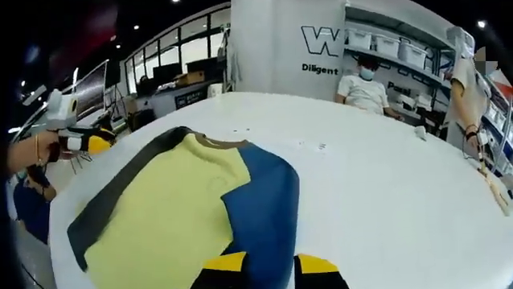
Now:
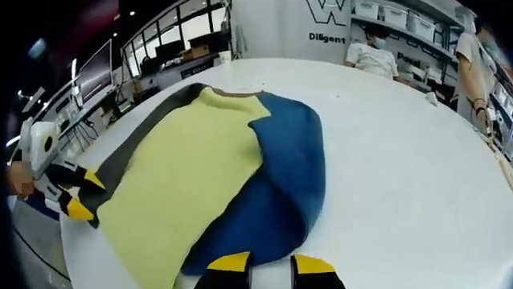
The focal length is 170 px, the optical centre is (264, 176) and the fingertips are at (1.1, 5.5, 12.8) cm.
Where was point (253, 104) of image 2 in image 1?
[233, 159]
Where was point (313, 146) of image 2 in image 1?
[286, 218]
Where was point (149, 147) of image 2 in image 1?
[133, 194]
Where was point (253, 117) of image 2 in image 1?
[231, 178]
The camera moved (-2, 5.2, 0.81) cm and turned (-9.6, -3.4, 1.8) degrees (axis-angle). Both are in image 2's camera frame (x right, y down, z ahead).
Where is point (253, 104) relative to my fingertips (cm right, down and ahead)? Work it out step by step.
In image 1: (233, 159)
Lens distortion: too large to triangulate
Depth ≈ 31.0 cm
Right of the camera ≈ -2.1 cm
Down from the camera ≈ -14.2 cm
Offset = (right, down, depth) - fingertips = (-2.1, -14.2, 31.0) - (1.1, 5.5, 12.8) = (-3.2, -19.7, 18.2) cm
Is that point where the fingertips would close? no
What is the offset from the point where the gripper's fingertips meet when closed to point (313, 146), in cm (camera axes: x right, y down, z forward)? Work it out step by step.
In image 1: (286, 218)
Lens distortion: small
With the camera's turn undone = (286, 218) rotated by (9.6, 3.4, -1.8) degrees = (296, 188)
Shift in y = 188 - 146 = 42 px
Pixels from centre = 188 - 176 = 12 px
Depth = (focal length × move down - pixels from centre × move ahead) / shift = (170 × 5.2 - 12 × 0.81) / 42 = (884 - 9.72) / 42 = 874.28 / 42 = 20.8 cm
Right of the camera ≈ 6.3 cm
Down from the camera ≈ -3.9 cm
Offset = (right, down, depth) - fingertips = (6.3, -3.9, 20.8) - (1.1, 5.5, 12.8) = (5.2, -9.4, 8.0) cm
Is that point where the fingertips would close? no
